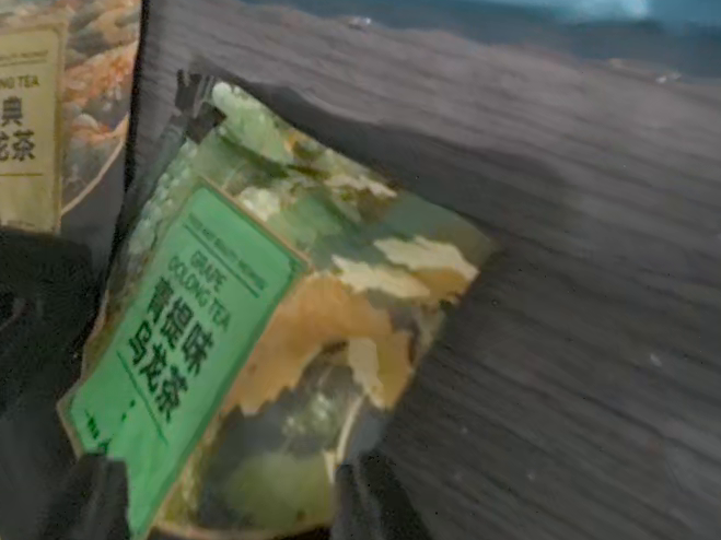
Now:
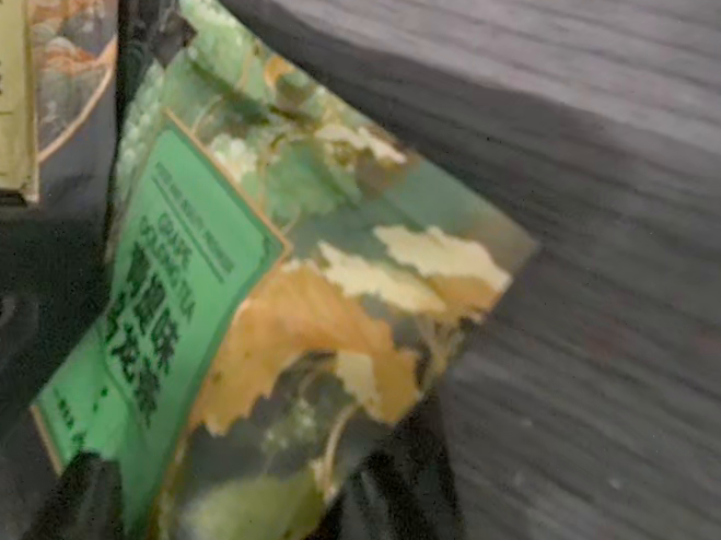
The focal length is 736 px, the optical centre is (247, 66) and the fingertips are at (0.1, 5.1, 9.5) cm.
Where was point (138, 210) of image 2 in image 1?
[167, 251]
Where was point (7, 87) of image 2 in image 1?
[38, 153]
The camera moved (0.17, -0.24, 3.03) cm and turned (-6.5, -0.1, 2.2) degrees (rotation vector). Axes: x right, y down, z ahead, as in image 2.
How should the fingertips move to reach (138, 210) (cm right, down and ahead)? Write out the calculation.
Same point in image 1: (167, 251)
Lens distortion: small, but non-square pixels can throw off triangulation
Depth by eye ≈ 10.5 cm
Right of the camera ≈ -1.6 cm
Down from the camera ≈ 1.9 cm
Offset = (right, down, depth) - fingertips = (-1.6, 1.9, 10.5) - (0.1, 5.1, 9.5) = (-1.7, -3.2, 1.0) cm
Would closing now pinch that exact spot? no
